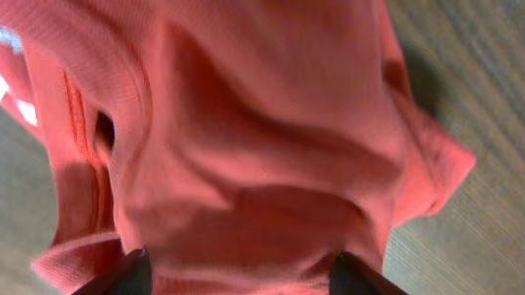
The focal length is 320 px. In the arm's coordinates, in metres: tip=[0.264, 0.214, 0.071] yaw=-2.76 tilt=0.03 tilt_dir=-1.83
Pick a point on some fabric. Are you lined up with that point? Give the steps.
Fabric: at (207, 93)
Going straight down, the gripper lands at: (239, 235)
Offset right in the picture ≈ -0.009 m
Offset up in the picture ≈ 0.048 m
Picture right, in the arm's axes = (cos(yaw), sin(yaw)) = (cos(-2.76), sin(-2.76)) = (-0.928, -0.372)
Picture up, in the arm's axes = (-sin(yaw), cos(yaw)) = (0.372, -0.928)
Move = offset right × picture right + offset up × picture up = -0.009 × (-0.928, -0.372) + 0.048 × (0.372, -0.928) = (0.026, -0.041) m
Target = tip + move = (0.264, 0.214) + (0.026, -0.041) = (0.290, 0.173) m
Distance to move = √(0.026² + (-0.041)²) = 0.049 m
Lined up (within 0.02 m)? 0.049 ≥ 0.02, so no
